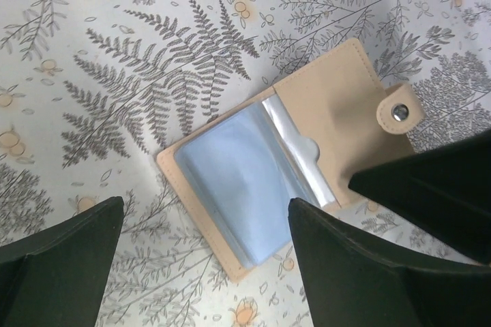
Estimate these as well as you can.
[request] Which image direction, right or left, takes a centred tool toward the card holder at pixel <350, 115>?
[reply] right
[request] Suppose the image is mirrored across its horizontal midline. Is the card holder at pixel <350, 115> then left or right of centre?
[reply] right
[request] After mirroring the image left-to-right, is the tan cover at pixel <338, 102> on the left or right side?
[reply] left
